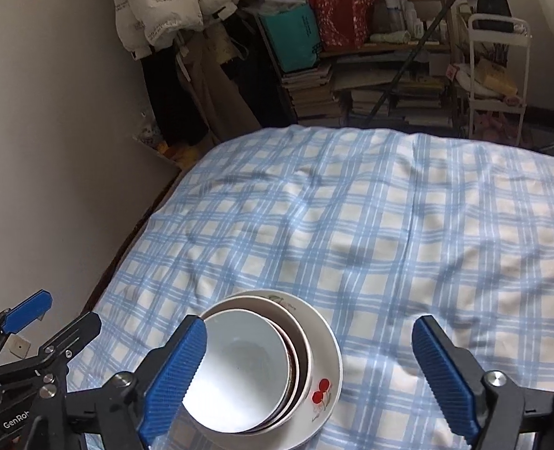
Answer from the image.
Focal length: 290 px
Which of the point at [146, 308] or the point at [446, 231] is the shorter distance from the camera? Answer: point at [446, 231]
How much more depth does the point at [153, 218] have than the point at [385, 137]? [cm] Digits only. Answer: 10.3
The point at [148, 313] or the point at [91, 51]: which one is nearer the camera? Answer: point at [148, 313]
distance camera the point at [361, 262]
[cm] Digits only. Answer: 33.9
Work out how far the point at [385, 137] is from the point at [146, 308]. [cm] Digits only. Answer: 50.9
